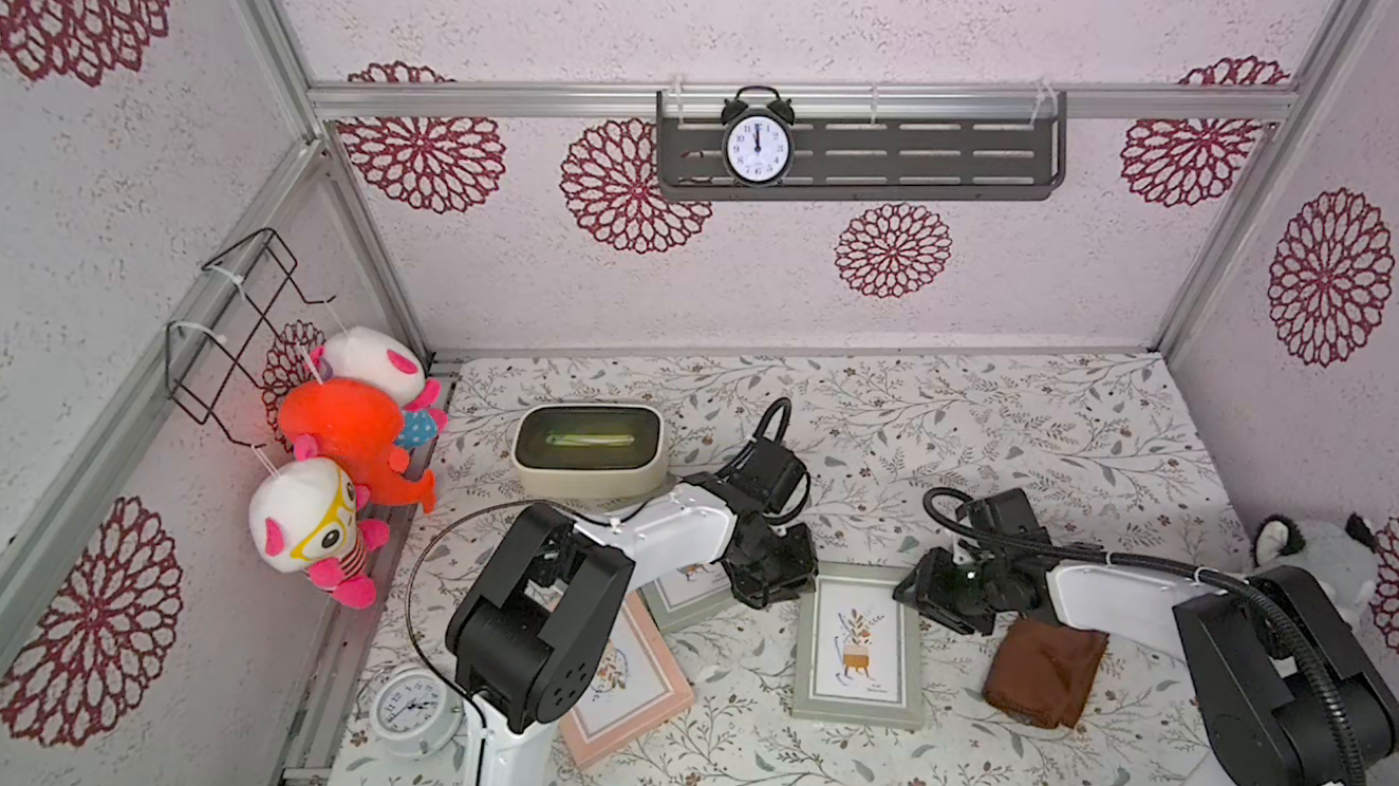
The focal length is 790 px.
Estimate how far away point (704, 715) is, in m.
0.880
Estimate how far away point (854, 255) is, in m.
1.155
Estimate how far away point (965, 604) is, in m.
0.843
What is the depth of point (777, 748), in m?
0.858
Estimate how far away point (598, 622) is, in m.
0.539
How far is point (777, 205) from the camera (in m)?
1.095
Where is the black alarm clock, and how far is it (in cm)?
(757, 143), 91.3 cm
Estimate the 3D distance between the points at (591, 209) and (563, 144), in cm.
10.2
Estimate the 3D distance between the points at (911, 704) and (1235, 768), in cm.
40.2
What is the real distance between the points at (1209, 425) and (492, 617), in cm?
105.8
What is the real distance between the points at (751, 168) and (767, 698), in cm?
61.4
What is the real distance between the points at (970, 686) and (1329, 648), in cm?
45.3
